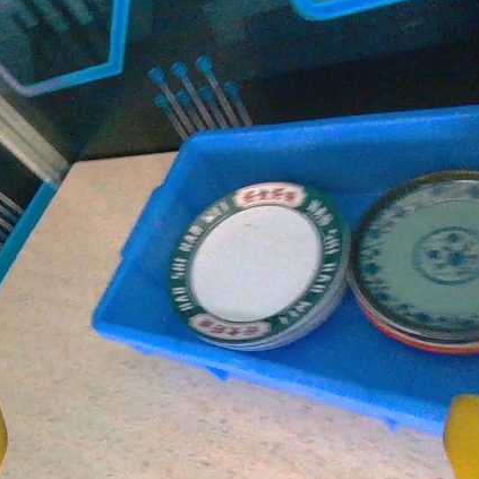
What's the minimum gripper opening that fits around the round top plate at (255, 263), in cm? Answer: Approximately 17.8 centimeters
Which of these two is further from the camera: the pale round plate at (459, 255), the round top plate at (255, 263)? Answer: The round top plate
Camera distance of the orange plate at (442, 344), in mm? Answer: Approximately 316 millimeters
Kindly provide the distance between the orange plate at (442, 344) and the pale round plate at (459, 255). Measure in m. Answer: Approximately 0.075 meters
